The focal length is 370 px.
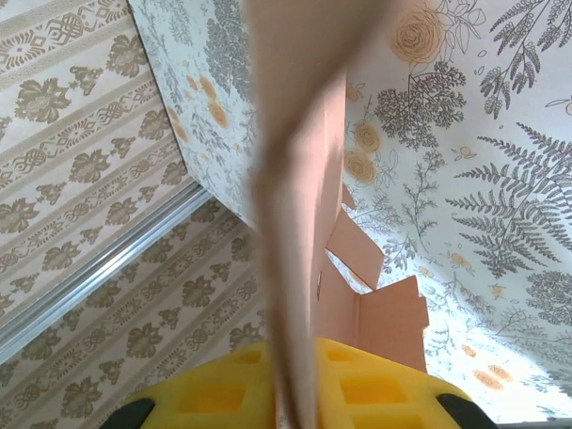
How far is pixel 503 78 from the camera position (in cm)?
21.4

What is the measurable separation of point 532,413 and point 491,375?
0.203 ft

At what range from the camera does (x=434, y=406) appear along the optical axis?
59 mm

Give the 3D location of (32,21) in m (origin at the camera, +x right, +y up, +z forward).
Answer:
(-0.299, 0.228, 0.433)

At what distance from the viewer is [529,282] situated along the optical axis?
30.2 cm

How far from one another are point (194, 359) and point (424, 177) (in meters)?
0.562

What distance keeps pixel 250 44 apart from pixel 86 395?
655 millimetres

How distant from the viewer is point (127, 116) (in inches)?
24.11

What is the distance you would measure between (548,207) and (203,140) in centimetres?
49.8

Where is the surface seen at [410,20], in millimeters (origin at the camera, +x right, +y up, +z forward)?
(79, 123, 231)

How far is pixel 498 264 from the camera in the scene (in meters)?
0.315

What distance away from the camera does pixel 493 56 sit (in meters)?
0.210

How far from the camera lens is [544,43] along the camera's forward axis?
18.9 cm

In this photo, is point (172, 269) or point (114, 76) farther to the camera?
point (172, 269)

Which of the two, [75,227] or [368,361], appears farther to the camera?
[75,227]

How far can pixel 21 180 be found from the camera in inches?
21.39

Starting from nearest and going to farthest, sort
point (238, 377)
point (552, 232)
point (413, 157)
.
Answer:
point (238, 377) → point (552, 232) → point (413, 157)
